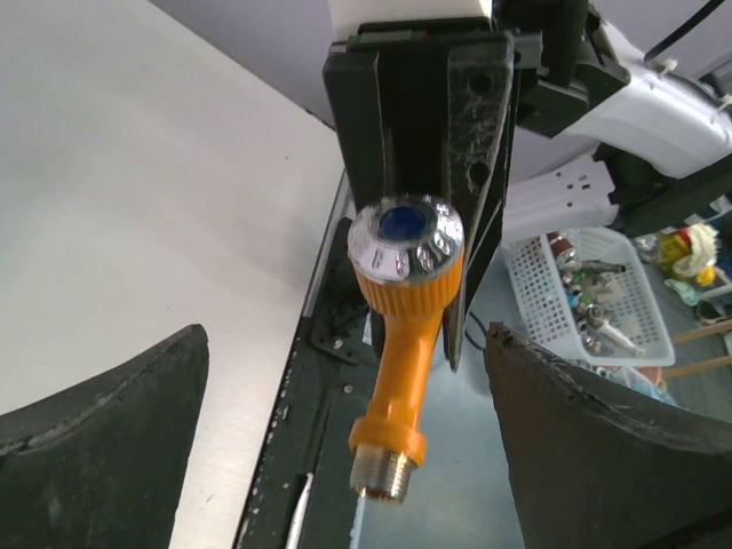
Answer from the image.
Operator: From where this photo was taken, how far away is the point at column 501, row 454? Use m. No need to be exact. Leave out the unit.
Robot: 0.69
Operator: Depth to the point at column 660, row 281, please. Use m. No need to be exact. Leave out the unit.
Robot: 3.52
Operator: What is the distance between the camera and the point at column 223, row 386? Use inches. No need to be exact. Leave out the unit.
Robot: 19
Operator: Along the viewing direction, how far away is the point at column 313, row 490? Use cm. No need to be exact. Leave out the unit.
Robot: 50
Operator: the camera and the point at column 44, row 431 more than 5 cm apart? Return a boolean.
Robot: true
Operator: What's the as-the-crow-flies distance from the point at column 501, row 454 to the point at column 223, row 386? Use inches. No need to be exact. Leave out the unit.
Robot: 16
